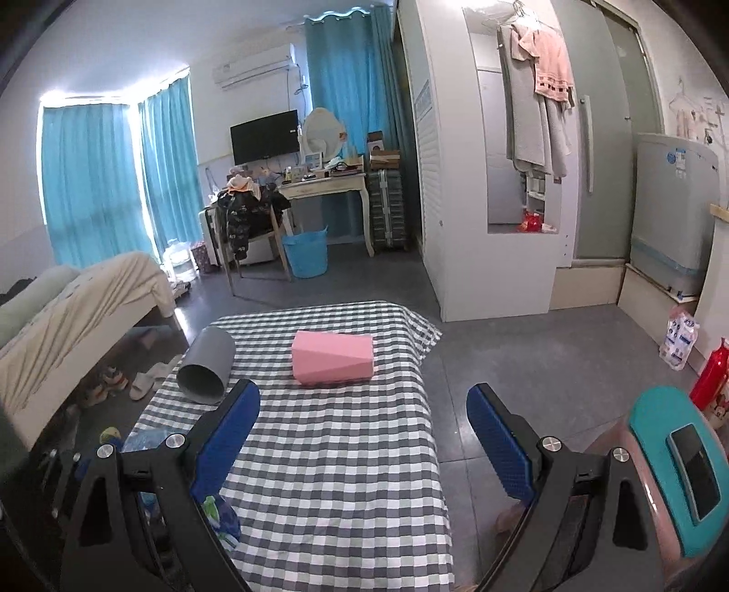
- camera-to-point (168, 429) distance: 0.28 m.
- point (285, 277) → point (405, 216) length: 1.11 m.
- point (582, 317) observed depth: 1.20 m.
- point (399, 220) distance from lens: 2.25 m.
